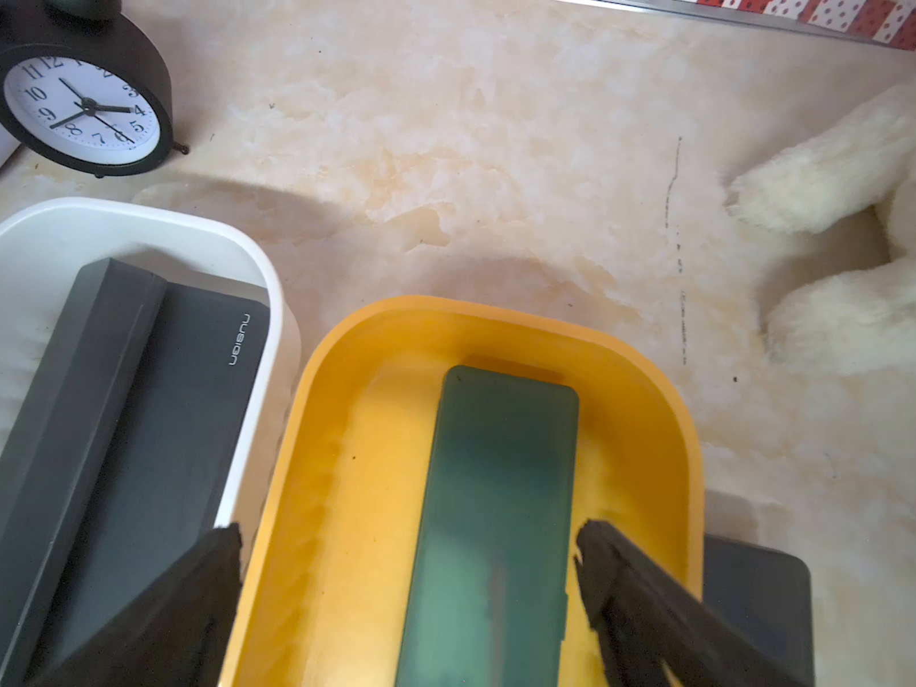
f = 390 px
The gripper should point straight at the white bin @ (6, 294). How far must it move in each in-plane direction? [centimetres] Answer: Left: 20.9cm and up: 1.7cm
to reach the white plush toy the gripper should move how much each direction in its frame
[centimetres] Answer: Right: 22.8cm, up: 0.3cm and forward: 11.2cm
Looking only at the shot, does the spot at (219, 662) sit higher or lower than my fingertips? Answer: Lower
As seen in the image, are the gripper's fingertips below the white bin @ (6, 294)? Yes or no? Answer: Yes
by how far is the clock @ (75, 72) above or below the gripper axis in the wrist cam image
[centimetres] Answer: Up: 11.5cm
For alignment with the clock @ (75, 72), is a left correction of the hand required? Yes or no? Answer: Yes
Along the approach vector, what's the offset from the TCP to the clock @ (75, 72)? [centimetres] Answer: About 18.6cm
